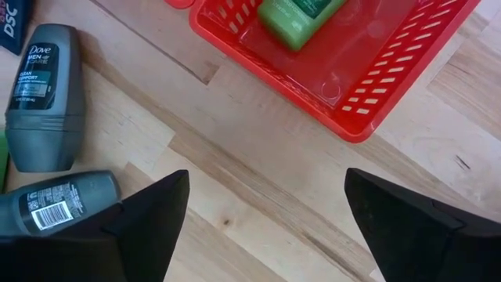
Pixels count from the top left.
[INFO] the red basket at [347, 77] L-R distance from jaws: Right by 5.9 centimeters.
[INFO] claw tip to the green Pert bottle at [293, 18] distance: 10.5 centimeters.
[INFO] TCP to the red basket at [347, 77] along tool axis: 8.9 centimeters.
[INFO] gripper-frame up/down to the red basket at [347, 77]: Up by 3.4 centimeters.
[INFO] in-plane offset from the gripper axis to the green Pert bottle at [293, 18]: Right by 1.6 centimeters, up by 7.1 centimeters.
